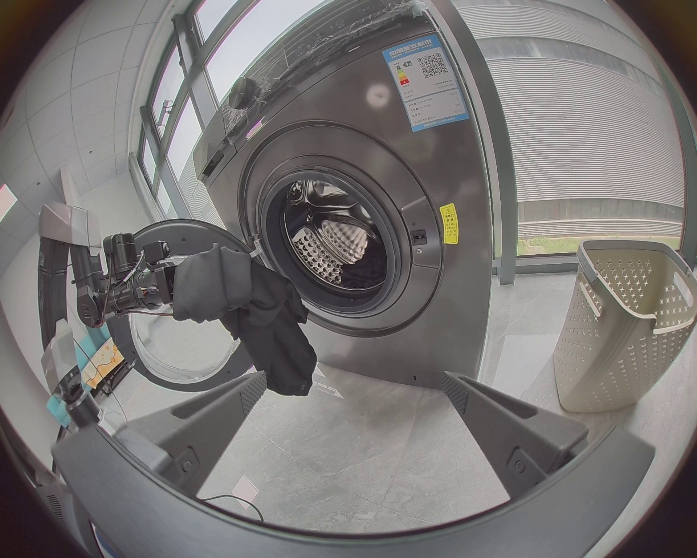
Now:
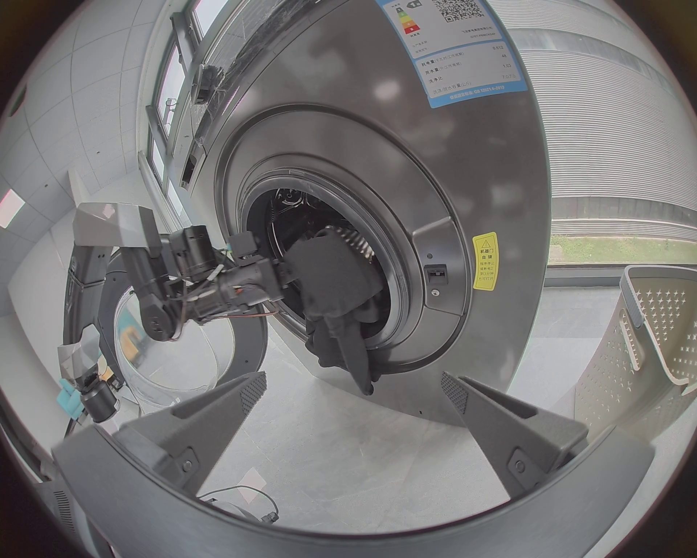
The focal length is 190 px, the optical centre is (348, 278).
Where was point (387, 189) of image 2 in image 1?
[383, 180]
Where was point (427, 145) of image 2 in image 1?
[409, 151]
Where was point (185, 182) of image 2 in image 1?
[202, 176]
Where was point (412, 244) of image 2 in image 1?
[402, 216]
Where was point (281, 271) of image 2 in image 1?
moved
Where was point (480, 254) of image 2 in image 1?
[445, 218]
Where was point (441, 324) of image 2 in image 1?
[425, 278]
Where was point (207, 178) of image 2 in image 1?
[230, 171]
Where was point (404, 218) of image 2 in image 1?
[396, 199]
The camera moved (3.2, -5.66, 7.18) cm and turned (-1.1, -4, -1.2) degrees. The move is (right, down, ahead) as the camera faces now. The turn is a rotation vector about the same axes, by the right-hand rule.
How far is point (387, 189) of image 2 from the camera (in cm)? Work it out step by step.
Match in image 1: (383, 180)
Lens distortion: too large to triangulate
Depth ~ 15.1 cm
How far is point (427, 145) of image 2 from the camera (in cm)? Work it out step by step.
Match in image 1: (409, 151)
Lens distortion: too large to triangulate
Depth ~ 10.9 cm
